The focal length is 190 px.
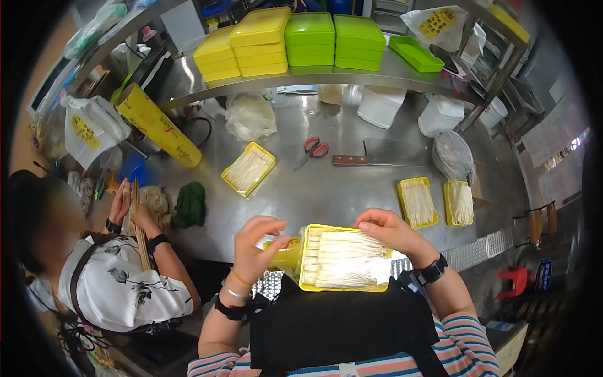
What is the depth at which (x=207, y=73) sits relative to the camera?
397 mm

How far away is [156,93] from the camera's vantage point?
17.95 inches

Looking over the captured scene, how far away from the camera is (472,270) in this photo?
99.5 cm

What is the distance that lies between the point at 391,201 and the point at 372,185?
0.270 ft

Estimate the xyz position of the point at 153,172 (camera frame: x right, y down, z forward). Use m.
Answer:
(-0.664, -0.067, 0.660)

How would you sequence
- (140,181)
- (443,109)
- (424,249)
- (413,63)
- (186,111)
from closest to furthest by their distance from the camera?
(424,249) < (413,63) < (443,109) < (140,181) < (186,111)

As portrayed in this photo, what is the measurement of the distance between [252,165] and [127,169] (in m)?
0.716

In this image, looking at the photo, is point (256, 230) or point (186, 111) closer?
point (256, 230)

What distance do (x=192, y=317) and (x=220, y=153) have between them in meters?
0.592

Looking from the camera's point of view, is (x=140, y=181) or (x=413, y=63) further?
(x=140, y=181)

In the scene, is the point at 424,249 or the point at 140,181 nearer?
the point at 424,249

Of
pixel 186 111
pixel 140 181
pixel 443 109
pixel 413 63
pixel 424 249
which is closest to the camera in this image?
pixel 424 249

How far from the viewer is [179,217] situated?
0.579m

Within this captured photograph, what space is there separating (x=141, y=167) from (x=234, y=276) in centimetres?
76.4

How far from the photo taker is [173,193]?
649 mm

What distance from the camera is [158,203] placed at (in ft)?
1.888

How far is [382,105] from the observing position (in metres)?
0.564

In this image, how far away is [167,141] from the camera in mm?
493

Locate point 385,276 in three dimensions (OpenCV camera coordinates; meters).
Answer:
(0.153, 0.167, 0.309)

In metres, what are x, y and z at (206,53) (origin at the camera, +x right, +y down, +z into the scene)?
(-0.235, -0.324, 0.342)

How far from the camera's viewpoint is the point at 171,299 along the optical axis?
0.296 meters

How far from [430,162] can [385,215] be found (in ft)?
1.615

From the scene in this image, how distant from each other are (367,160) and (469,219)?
44.9cm
